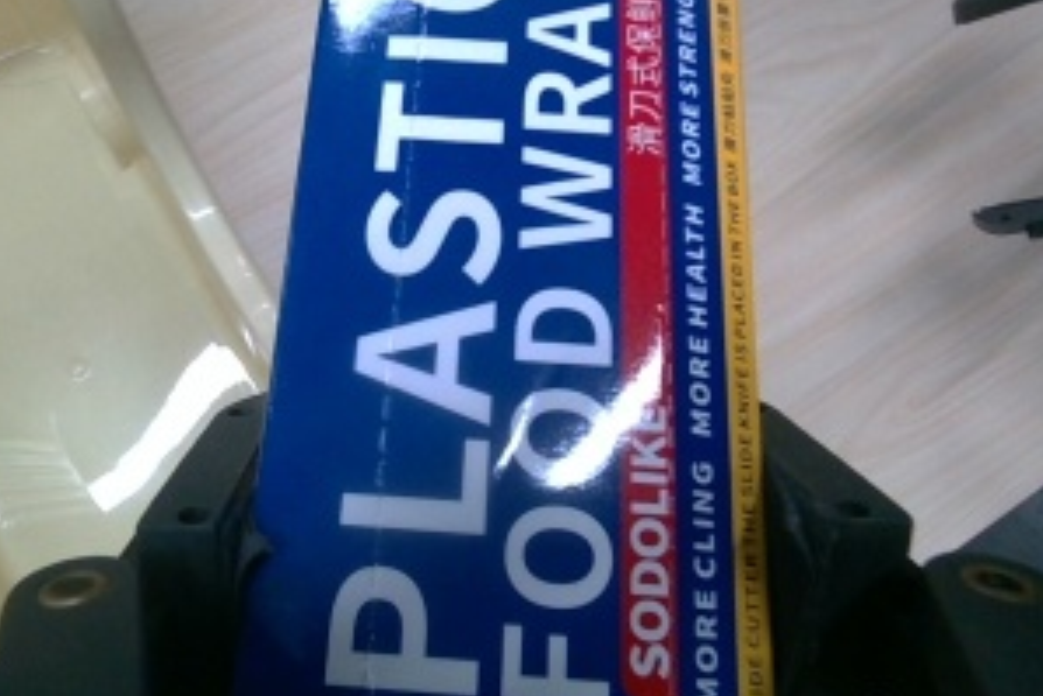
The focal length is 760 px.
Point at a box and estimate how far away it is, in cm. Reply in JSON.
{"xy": [516, 379], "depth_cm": 8.5}
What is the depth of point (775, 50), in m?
0.390
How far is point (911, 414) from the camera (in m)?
0.383
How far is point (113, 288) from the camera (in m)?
0.341
